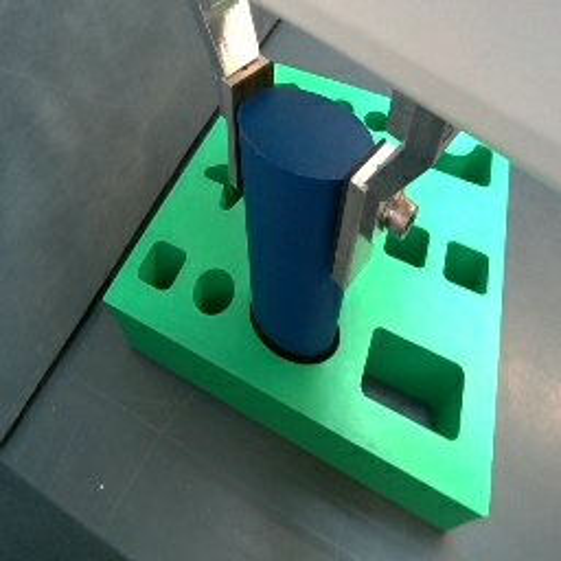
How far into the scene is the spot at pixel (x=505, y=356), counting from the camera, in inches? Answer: Around 9.6 inches.
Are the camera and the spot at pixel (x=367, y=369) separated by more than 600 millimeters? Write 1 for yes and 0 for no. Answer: 0
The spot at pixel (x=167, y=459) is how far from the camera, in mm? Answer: The camera is 218 millimeters from the spot at pixel (x=167, y=459).
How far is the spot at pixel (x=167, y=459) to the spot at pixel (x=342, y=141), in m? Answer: It's about 0.179 meters.
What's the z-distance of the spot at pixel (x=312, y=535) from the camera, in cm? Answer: Somewhere near 19.8 centimeters.
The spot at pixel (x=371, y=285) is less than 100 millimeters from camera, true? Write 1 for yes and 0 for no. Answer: 0
